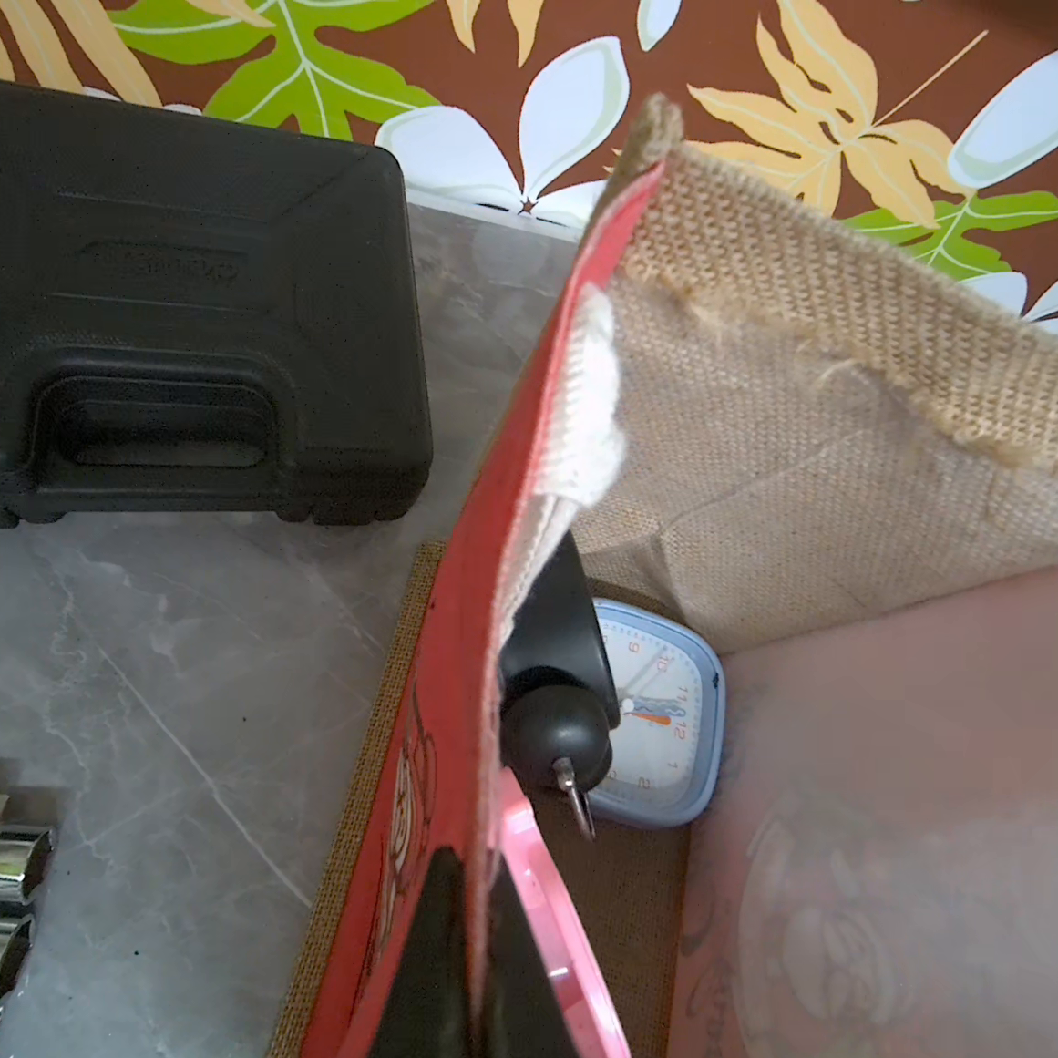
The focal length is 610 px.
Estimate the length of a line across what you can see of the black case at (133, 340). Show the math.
Real size: about 18.7 cm
Opposite edges: (103, 510), (174, 112)
Apparent size = sqrt((174 - 103)^2 + (510 - 112)^2) = 404 px
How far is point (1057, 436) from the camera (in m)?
0.132
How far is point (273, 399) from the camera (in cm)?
26.8
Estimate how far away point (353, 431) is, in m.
0.271
